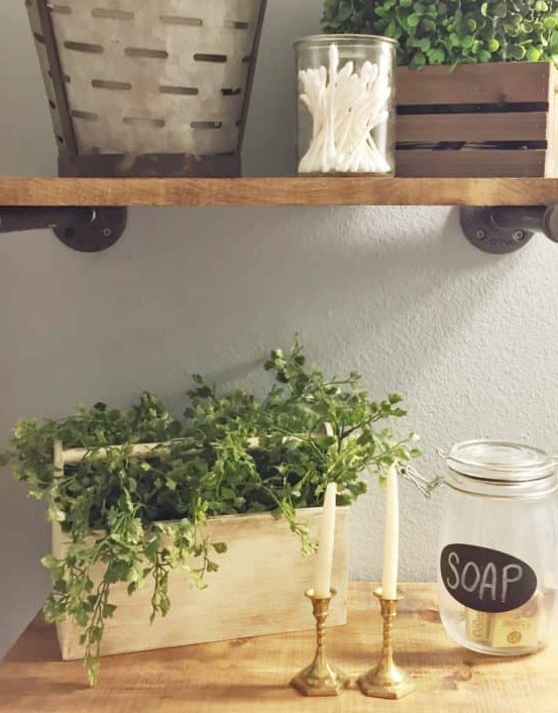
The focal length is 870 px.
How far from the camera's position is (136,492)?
79 centimetres

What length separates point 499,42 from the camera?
0.69m

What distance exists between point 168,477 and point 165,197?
0.26m

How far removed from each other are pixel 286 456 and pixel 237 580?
12cm

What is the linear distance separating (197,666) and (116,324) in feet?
1.15

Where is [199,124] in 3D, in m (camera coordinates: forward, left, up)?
(0.70, 0.06, 0.19)

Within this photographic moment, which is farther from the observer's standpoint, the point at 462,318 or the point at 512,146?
the point at 462,318

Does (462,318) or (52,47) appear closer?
(52,47)

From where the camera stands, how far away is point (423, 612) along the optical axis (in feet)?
2.90

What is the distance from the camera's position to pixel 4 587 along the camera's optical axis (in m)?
0.97

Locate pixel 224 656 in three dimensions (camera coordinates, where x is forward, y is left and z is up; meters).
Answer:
(0.81, 0.05, -0.28)

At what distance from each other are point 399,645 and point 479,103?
500mm

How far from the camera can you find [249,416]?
0.83m

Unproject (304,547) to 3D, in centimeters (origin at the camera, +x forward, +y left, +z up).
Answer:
(79, -2, -17)

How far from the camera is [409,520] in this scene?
0.93m

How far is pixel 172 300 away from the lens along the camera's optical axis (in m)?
0.91

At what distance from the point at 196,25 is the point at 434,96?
0.20 meters

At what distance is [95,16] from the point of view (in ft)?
2.18

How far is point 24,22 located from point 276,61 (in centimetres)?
25

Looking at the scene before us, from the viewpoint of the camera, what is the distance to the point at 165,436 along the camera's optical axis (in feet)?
2.78

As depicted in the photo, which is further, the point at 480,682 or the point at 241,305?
the point at 241,305
